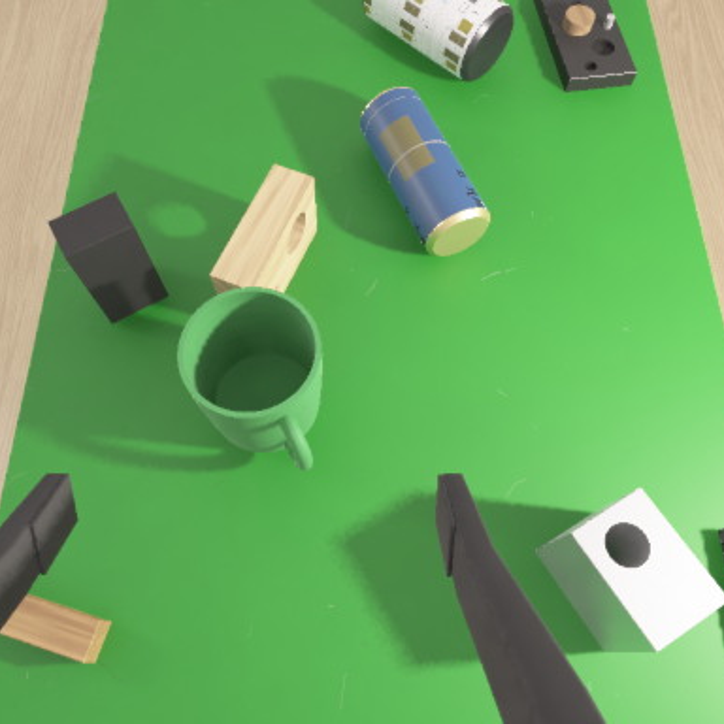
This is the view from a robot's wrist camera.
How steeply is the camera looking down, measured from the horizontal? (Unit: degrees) 67
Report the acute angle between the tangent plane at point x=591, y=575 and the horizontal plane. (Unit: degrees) 89
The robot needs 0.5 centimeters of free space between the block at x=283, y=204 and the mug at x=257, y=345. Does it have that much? yes
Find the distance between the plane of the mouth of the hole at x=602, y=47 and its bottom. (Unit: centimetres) 0.6
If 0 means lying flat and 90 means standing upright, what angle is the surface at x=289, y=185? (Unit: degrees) 0
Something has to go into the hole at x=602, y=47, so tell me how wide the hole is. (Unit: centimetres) 2.0
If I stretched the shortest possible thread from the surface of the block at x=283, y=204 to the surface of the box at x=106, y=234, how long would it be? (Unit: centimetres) 4.9
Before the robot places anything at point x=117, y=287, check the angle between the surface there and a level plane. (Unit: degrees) 90
